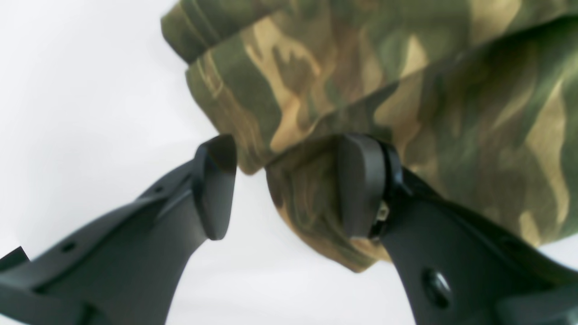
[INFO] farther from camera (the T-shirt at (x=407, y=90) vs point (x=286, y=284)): point (x=286, y=284)
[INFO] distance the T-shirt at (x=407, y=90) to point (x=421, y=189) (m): 0.053
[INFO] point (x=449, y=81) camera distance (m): 0.106
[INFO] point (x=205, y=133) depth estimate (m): 0.150
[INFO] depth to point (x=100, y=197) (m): 0.194
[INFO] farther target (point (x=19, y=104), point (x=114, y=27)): point (x=19, y=104)
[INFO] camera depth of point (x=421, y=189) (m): 0.075
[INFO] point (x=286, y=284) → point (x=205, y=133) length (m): 0.119
